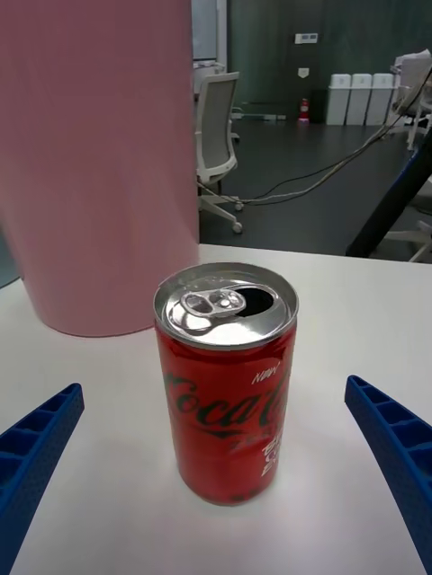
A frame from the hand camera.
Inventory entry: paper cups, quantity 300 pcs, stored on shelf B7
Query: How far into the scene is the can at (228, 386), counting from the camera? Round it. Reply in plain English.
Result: I'd say 0.12 m.
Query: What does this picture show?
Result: It shows an opened red soda can on a white table, framed by the blue fingers of a gripper, with an office-like room behind.
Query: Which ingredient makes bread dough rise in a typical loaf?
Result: Yeast
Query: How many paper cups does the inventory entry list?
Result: The entry lists 300 pcs of paper cups.
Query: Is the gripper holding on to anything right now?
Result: No, its blue fingers are open and not touching anything.
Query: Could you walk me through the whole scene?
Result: An opened red Coca-Cola can stands on a white table between the two blue fingers of a gripper, with a large pink cylindrical object behind it on the left. Beyond the table is a room with a dark floor, office chairs, loose cables, a row of white bins and a red fire extinguisher near the far wall.
